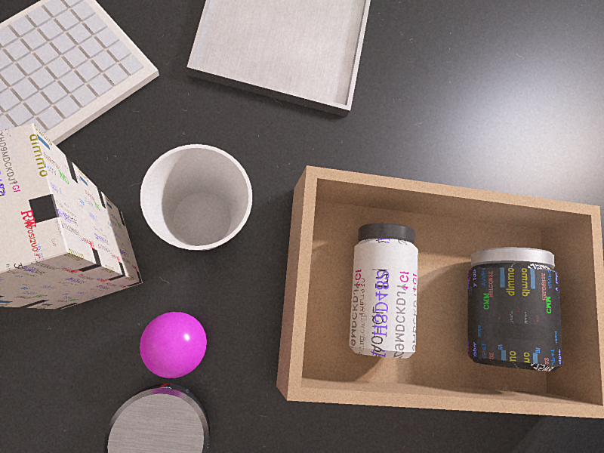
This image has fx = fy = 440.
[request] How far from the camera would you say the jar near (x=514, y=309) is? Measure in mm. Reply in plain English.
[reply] Looks like 397 mm.
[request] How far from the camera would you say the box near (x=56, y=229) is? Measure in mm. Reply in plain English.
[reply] Looks like 223 mm.
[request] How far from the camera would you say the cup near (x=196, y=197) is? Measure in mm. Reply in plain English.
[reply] Looks like 444 mm.
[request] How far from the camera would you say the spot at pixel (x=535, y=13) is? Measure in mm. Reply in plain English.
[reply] Looks like 571 mm.
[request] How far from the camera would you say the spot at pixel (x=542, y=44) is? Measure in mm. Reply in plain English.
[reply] Looks like 563 mm.
